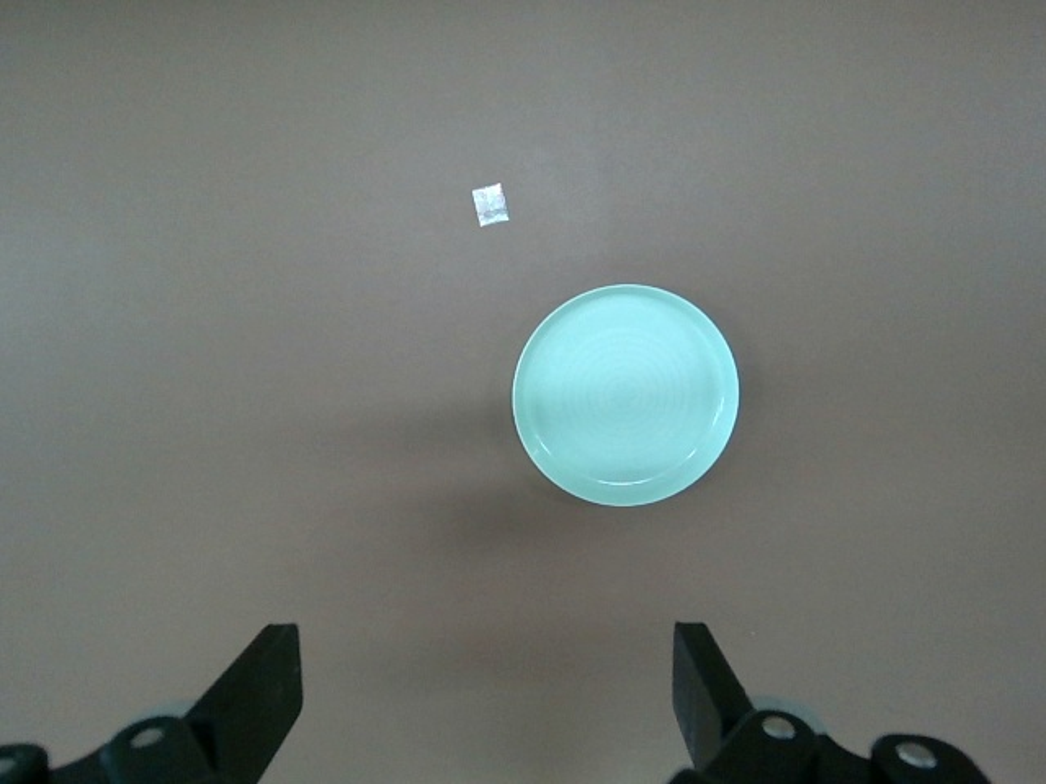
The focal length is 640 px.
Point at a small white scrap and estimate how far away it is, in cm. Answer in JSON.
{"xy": [492, 211], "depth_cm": 50.5}
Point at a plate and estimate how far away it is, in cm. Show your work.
Pixel: (626, 391)
Opposite edges: (512, 395), (737, 395)
Size in pixels = 737 - 512 = 225 px
Actual size ≈ 18.4 cm
Depth = focal length × actual size / size in pixels = 640 × 18.4 / 225 = 52.3 cm
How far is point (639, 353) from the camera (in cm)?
52.2
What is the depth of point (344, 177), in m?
0.502
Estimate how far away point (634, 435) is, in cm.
53.5
